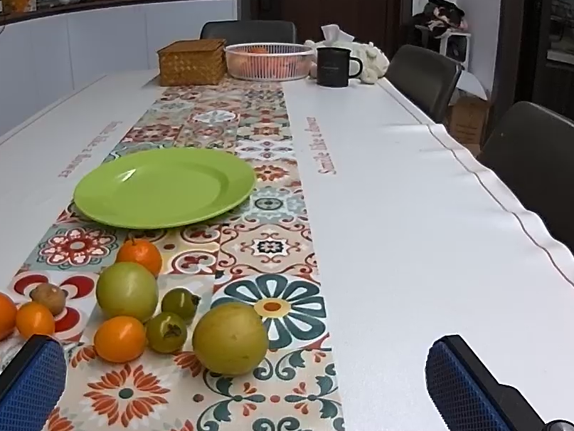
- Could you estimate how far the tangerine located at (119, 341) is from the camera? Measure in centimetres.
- Roughly 28.2 cm
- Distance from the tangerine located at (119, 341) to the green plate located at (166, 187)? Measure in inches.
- Roughly 11.2 in
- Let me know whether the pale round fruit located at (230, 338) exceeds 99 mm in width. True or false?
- False
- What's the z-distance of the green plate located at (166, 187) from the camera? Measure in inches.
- Roughly 21.3 in
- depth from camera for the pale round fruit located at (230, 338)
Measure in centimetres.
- Roughly 26.5 cm
